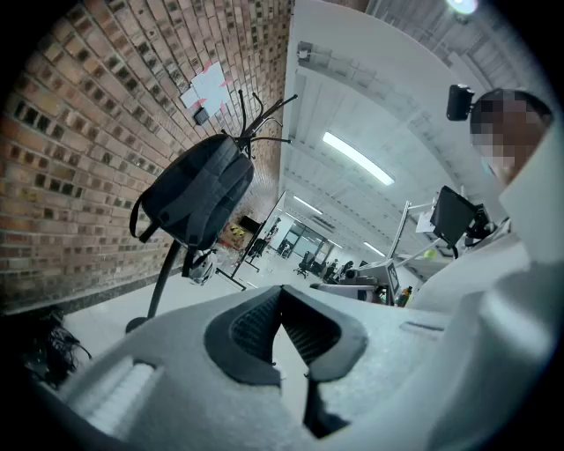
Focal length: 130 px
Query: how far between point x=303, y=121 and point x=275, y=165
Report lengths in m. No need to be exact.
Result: The Euclidean distance from point x=303, y=121 to point x=275, y=165 measures 1.0 m.
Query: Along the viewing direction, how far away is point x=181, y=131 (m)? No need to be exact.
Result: The distance between the camera and point x=181, y=131 comes out to 0.6 m.
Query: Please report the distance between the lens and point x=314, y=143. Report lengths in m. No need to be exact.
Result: Judging by eye, point x=314, y=143 is 2.3 m from the camera.
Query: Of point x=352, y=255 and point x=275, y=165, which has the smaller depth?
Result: Looking at point x=352, y=255 and point x=275, y=165, the camera sits closer to point x=275, y=165.
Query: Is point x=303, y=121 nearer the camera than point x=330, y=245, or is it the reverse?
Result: For point x=303, y=121 versus point x=330, y=245, closer to the camera is point x=303, y=121.
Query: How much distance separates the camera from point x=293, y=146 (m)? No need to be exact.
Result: In camera coordinates, point x=293, y=146 has a depth of 2.5 m.
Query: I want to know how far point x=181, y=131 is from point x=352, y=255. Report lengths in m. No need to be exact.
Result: As the crow flies, point x=181, y=131 to point x=352, y=255 is 5.3 m.
